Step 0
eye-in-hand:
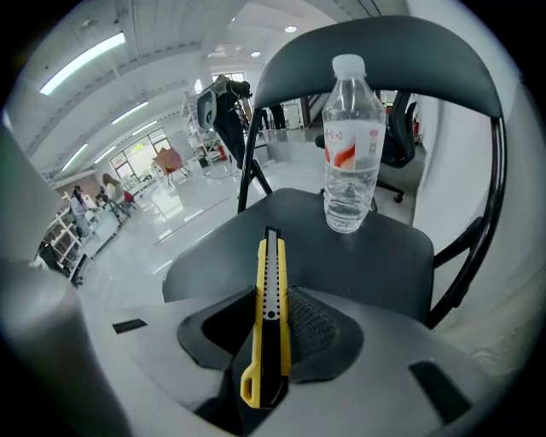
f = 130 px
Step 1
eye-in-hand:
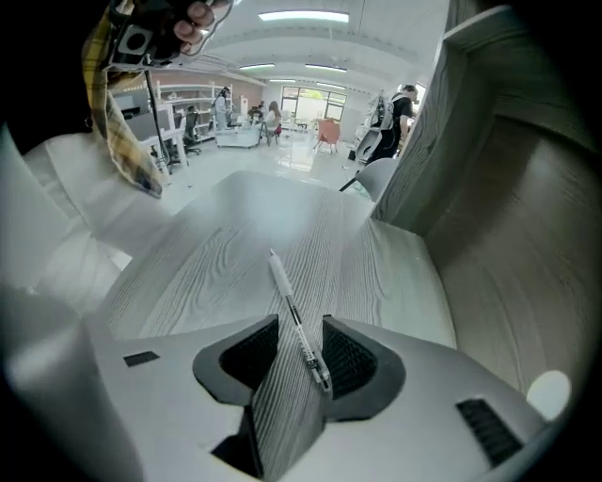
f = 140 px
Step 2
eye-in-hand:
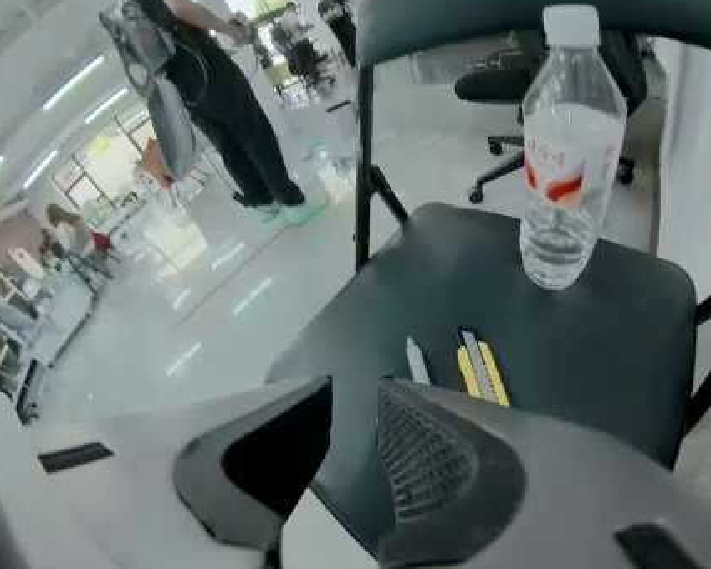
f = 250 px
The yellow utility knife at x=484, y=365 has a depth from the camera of 8 inches.
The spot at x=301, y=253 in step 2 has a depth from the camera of 48 inches.
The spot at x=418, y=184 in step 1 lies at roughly 7 inches from the camera.
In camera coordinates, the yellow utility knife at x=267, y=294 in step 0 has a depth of 4 inches.
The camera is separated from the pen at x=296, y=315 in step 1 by 5 inches.
